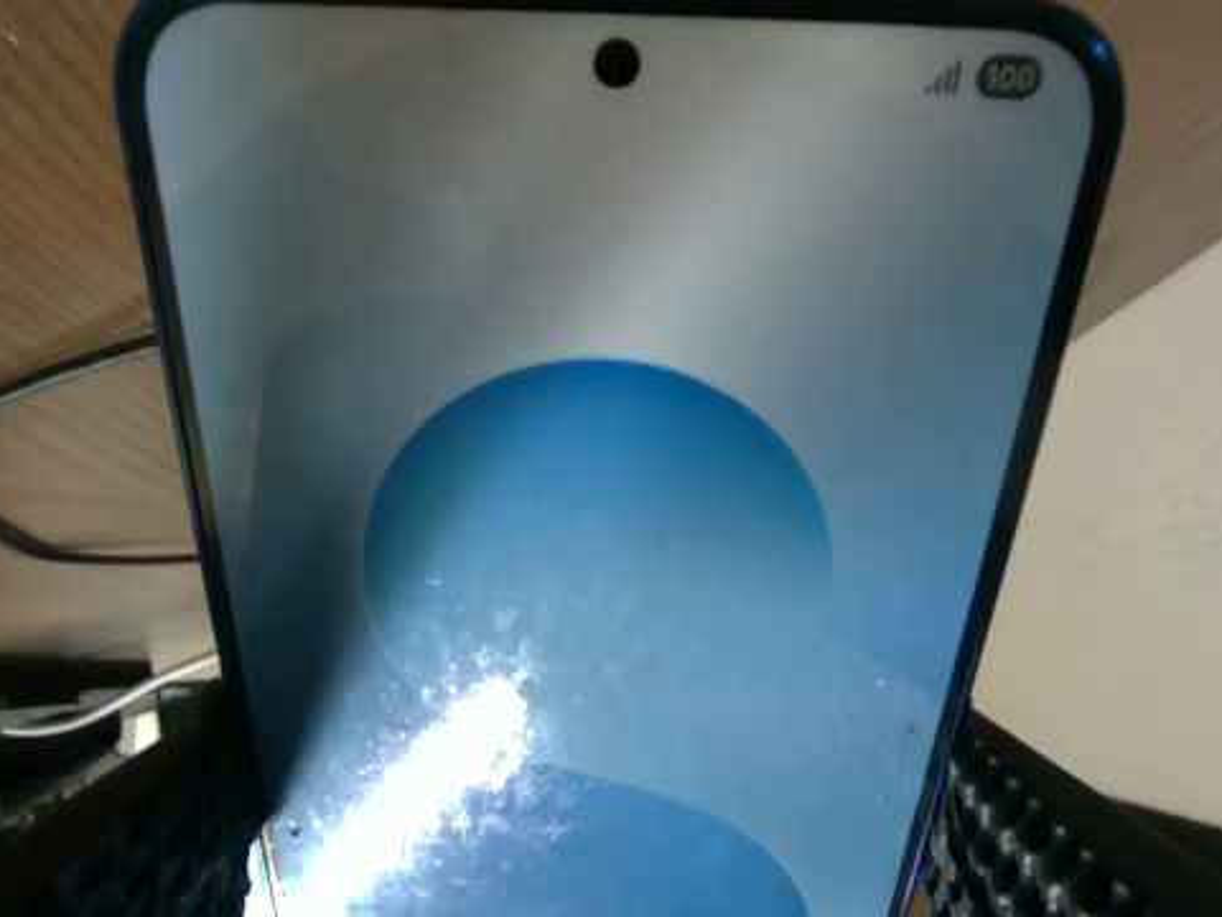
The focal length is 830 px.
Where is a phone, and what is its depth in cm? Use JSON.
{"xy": [619, 266], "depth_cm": 6.8}
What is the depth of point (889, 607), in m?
0.08
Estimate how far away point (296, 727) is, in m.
0.09
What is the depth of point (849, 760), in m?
0.09
